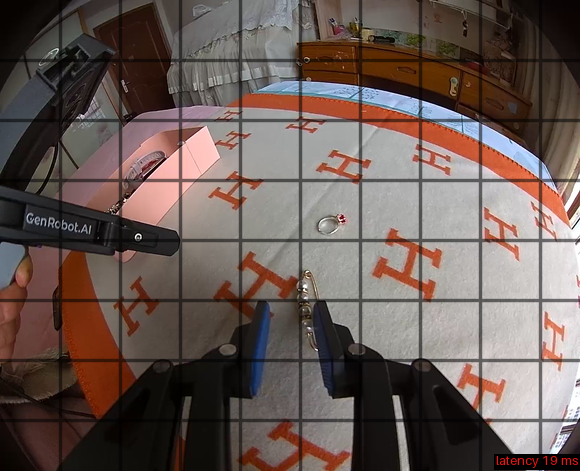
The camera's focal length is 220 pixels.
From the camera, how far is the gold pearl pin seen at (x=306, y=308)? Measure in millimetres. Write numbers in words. One hundred thirty-two millimetres.
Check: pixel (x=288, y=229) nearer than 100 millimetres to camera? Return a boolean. False
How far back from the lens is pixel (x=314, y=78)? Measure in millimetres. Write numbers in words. Nine hundred forty-five millimetres.
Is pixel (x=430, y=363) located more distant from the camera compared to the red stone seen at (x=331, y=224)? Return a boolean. False
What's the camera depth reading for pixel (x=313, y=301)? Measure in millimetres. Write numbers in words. One hundred thirty-five millimetres.
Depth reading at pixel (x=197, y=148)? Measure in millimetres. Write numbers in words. Two hundred nineteen millimetres.
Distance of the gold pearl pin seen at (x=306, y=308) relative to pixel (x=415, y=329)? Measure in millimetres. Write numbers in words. Seventy millimetres.
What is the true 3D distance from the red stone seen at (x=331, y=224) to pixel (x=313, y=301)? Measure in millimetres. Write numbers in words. Sixty-four millimetres.
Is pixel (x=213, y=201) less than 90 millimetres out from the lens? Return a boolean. False
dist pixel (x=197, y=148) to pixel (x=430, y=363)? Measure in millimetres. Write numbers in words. Two hundred seventy-four millimetres.
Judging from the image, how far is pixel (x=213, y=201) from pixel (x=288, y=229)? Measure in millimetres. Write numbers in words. Eighty-nine millimetres.
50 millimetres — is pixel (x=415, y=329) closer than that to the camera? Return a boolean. False
